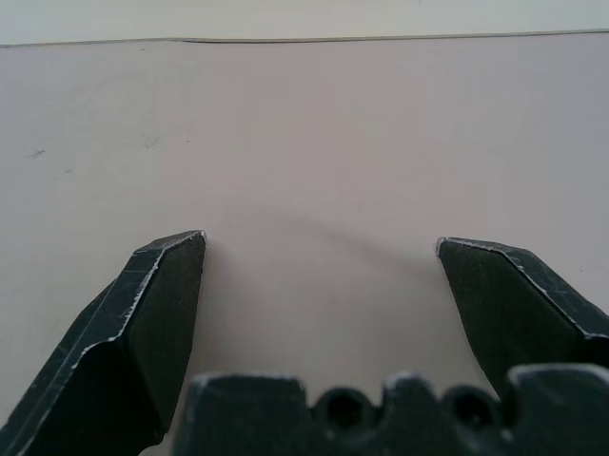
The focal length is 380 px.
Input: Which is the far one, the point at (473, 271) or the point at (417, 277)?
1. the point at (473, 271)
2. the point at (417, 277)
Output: 2
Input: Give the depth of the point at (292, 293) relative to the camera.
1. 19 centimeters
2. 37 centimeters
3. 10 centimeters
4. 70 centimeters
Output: 3
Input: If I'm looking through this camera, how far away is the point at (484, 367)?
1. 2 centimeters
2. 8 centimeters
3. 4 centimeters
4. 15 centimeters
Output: 2
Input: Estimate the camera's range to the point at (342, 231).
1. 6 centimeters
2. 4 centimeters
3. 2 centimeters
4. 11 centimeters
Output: 4
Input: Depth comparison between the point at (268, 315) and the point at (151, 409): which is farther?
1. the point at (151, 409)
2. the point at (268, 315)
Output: 2
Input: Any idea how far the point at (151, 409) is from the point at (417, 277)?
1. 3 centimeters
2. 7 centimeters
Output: 2
